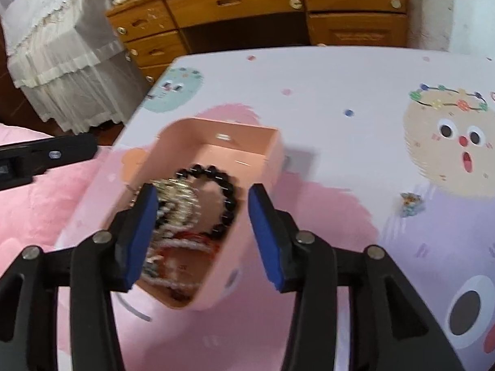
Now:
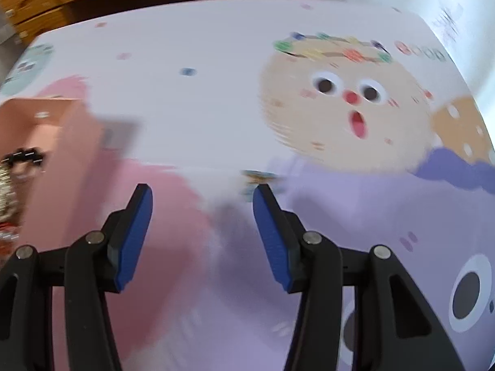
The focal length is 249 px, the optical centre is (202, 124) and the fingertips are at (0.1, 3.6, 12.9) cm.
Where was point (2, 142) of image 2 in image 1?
[170, 156]
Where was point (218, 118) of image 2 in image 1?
[378, 153]
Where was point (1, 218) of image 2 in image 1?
[183, 227]
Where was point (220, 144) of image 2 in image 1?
[382, 174]
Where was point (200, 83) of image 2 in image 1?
[359, 124]
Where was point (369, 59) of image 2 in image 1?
[473, 109]
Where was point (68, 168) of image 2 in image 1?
[267, 188]
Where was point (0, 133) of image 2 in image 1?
[168, 148]
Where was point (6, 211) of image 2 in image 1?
[189, 222]
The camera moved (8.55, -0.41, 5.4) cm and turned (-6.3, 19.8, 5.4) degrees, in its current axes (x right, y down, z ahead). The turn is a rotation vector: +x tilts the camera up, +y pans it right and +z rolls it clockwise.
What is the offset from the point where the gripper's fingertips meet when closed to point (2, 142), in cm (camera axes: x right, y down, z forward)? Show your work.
Match in image 1: (170, 156)
Lens distortion: too large to triangulate
Estimated depth ≈ 20.2 cm
Right of the camera ≈ -21.4 cm
Down from the camera ≈ 1.9 cm
From the fingertips = (right, down, depth) - fingertips = (-21.4, 1.9, 20.2) - (0.1, 3.6, 12.9) = (-21.5, -1.7, 7.3) cm
If I closed now, would that point be between the fingertips? no
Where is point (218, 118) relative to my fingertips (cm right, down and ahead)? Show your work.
Match in image 1: (378, 153)
Lens distortion: too large to triangulate
Estimated depth ≈ 19.8 cm
Right of the camera = (x - centre x) * depth / focal length = (218 - 202) * 19.8 / 249 = 1.3 cm
Down from the camera = (y - centre y) * depth / focal length = (118 - 124) * 19.8 / 249 = -0.5 cm
From the fingertips = (right, down, depth) - fingertips = (1.3, -0.5, 19.8) - (0.1, 3.6, 12.9) = (1.2, -4.1, 6.9) cm
If I closed now, would that point be between the fingertips? no
